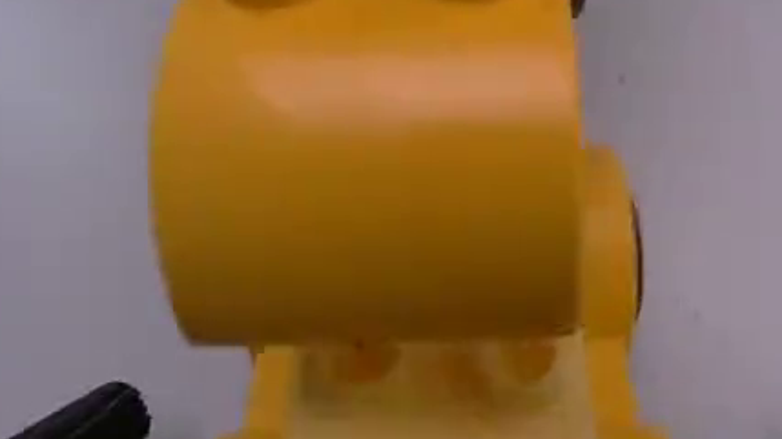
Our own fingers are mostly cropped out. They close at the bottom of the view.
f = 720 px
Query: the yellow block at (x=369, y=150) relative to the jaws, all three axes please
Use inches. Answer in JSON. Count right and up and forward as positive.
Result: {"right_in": -0.3, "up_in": 2.0, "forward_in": -1.0}
